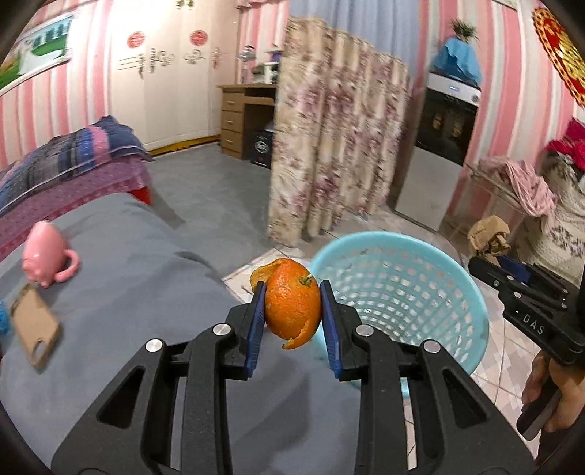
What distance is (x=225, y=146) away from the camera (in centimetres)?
216.3

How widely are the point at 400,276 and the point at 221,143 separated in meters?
2.287

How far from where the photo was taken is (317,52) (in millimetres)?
549

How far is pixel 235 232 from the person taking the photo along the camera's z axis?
1.139 meters

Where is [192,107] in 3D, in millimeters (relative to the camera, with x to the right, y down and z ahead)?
(-1170, -1457, 2166)

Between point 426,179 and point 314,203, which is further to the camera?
point 426,179

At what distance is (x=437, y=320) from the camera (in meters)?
0.296

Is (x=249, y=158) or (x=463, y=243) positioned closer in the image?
(x=463, y=243)

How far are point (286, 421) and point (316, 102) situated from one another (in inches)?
31.01

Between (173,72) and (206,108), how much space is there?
66.3cm

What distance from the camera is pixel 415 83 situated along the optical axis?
1.211m

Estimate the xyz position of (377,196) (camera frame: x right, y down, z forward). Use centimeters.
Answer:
(49.8, -21.3, 124.4)

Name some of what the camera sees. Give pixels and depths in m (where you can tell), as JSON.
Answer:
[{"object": "orange peel", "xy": [293, 303], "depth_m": 0.096}, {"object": "grey cover", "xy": [128, 274], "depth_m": 0.218}, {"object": "tan phone case", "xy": [35, 325]}, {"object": "basket", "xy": [457, 285], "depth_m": 0.269}, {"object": "pink pig mug", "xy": [48, 256]}]

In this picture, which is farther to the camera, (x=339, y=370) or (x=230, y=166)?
(x=230, y=166)

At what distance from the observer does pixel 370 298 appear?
0.390 metres

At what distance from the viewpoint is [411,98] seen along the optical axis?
1.281 meters

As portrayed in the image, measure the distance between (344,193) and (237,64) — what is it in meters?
2.475

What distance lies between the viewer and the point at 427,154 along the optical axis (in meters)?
1.147
